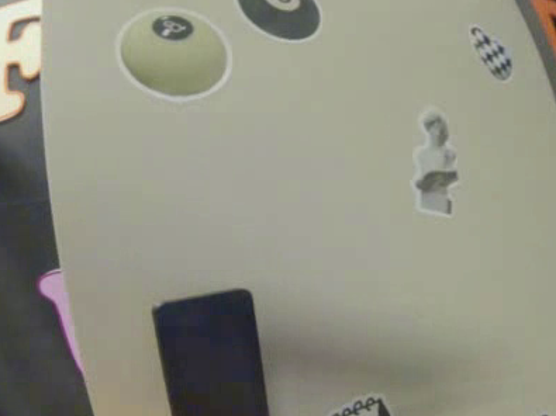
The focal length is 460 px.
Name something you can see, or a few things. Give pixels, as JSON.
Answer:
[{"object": "grey cabinet door", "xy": [317, 217]}]

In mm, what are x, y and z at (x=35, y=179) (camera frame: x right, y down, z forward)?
(-420, -71, 732)

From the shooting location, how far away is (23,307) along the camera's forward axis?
70.8cm

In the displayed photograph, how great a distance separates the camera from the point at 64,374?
70.2 centimetres

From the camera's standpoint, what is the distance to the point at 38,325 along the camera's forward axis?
709 millimetres

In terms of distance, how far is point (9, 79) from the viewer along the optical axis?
2.389 ft

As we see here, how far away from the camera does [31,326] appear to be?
706mm

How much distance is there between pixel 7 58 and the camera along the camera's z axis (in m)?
0.727

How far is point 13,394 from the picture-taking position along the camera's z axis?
2.229ft

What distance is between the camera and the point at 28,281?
71.6 centimetres
